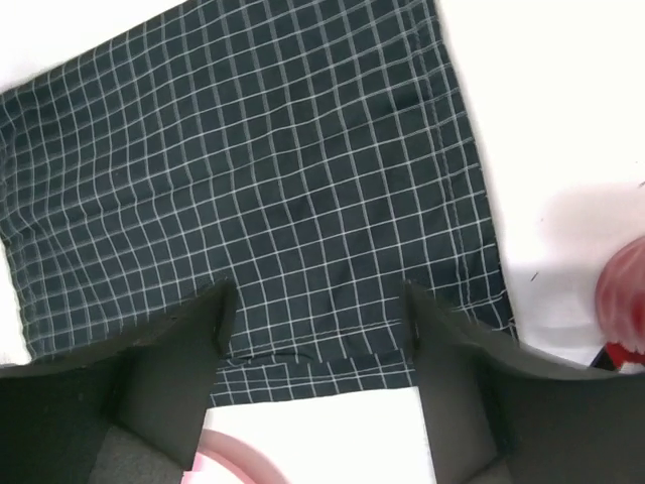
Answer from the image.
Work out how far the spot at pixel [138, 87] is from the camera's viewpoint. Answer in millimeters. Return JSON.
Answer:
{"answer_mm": 311}
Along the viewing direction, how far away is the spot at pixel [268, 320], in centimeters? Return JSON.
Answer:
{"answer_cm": 27.9}
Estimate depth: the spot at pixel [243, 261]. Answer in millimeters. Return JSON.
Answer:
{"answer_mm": 284}
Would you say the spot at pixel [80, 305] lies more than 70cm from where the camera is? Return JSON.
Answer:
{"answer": false}
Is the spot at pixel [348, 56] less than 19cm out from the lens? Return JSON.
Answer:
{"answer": false}
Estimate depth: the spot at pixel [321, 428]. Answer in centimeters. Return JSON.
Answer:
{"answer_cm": 27.5}
